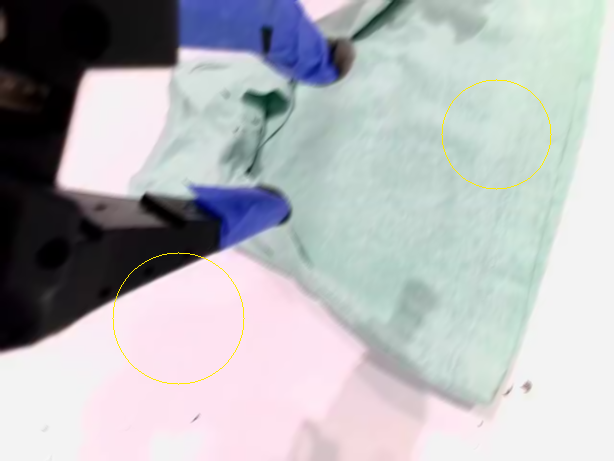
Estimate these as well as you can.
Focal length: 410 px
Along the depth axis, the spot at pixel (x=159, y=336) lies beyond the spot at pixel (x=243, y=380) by 43 mm.
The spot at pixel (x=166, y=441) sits 252 mm from the camera.
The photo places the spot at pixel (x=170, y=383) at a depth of 262 mm.
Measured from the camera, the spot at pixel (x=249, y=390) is 229 mm away.
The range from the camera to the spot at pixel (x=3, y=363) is 372 mm.
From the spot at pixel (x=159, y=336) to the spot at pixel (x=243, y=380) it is 78 mm.
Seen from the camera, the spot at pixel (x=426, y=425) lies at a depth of 176 mm.
